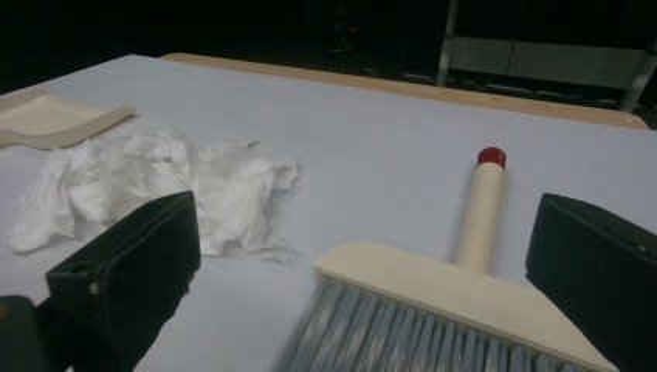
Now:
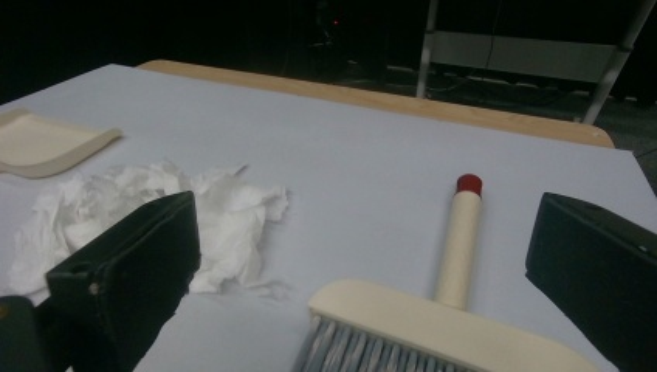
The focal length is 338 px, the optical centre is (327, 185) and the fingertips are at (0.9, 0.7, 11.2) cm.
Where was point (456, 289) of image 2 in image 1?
[478, 254]
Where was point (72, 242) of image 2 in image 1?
[74, 203]
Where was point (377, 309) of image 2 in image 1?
[389, 270]
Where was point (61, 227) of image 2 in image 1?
[65, 187]
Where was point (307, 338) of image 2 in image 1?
[311, 301]
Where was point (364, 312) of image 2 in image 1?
[375, 273]
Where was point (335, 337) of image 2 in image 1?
[342, 300]
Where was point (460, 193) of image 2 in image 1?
[482, 164]
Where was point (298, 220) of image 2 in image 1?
[307, 190]
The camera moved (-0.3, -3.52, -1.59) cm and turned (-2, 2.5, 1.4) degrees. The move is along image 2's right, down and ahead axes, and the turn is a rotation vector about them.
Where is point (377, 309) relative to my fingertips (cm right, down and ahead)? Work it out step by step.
Match in image 1: (389, 270)
Lens distortion: small
Without the rotation = (389, 270) rotated by (2, -2.5, -1.4) degrees = (375, 256)
Shift in y = 256 − 309 = -53 px
Pixels from centre = 256 − 185 = 71 px
Depth = (focal length × move down − pixels from centre × move ahead) ÷ shift = (338 × (-3.52) − 71 × (-1.59)) ÷ (-53) = (-1189.76 − (-112.89)) ÷ (-53) = -1076.87 ÷ (-53) = 20.3 cm
Right of the camera = (x − centre x) × depth ÷ focal length = (377 − 327) × 20.3 ÷ 338 = 3.0 cm
Down from the camera = (y − centre y) × depth ÷ focal length = (309 − 185) × 20.3 ÷ 338 = 7.4 cm
Offset = (right, down, depth) − fingertips = (3.0, 7.4, 20.3) − (0.9, 0.7, 11.2) = (2.1, 6.7, 9.1) cm
Between the fingers? no
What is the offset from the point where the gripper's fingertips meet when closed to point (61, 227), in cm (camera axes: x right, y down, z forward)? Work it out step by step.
Match in image 1: (65, 187)
Lens distortion: small
Without the rotation = (65, 187) rotated by (2, -2.5, -1.4) degrees = (41, 182)
Shift in y = 182 − 227 = -45 px
Pixels from centre = 182 − 185 = -3 px
Depth = (focal length × move down − pixels from centre × move ahead) ÷ shift = (338 × (-3.52) − (-3) × (-1.59)) ÷ (-45) = (-1189.76 − 4.77) ÷ (-45) = -1194.53 ÷ (-45) = 26.5 cm
Right of the camera ≈ -21.2 cm
Down from the camera ≈ 3.3 cm
Offset = (right, down, depth) − fingertips = (-21.2, 3.3, 26.5) − (0.9, 0.7, 11.2) = (-22.1, 2.6, 15.3) cm
Between the fingers? no
